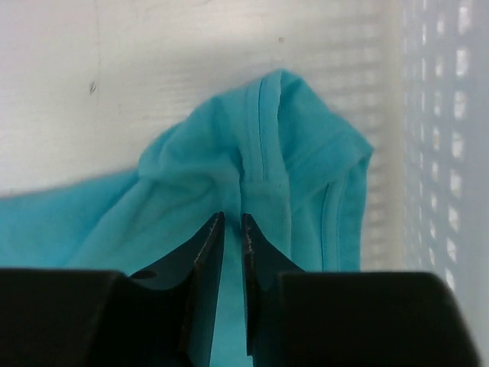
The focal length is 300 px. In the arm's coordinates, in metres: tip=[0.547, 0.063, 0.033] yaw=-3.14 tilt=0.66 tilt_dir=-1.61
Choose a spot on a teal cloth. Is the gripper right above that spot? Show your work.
Teal cloth: pixel (262, 151)
Going straight down, the gripper lands at: (232, 221)
Gap right in the picture ≈ 0.014 m
Gap up in the picture ≈ 0.035 m
Picture right, in the arm's axes = (cos(yaw), sin(yaw)) = (cos(-3.14), sin(-3.14)) = (-1.000, -0.002)
Picture up, in the arm's axes = (-sin(yaw), cos(yaw)) = (0.002, -1.000)
Move = gap right * picture right + gap up * picture up = 0.014 * (-1.000, -0.002) + 0.035 * (0.002, -1.000) = (-0.014, -0.035) m
Goal = tip + move = (0.547, 0.063) + (-0.014, -0.035) = (0.533, 0.028) m
Length of the move = sqrt((-0.014)^2 + (-0.035)^2) = 0.038 m
Lined up (within 0.02 m)? 0.038 >= 0.02, so no
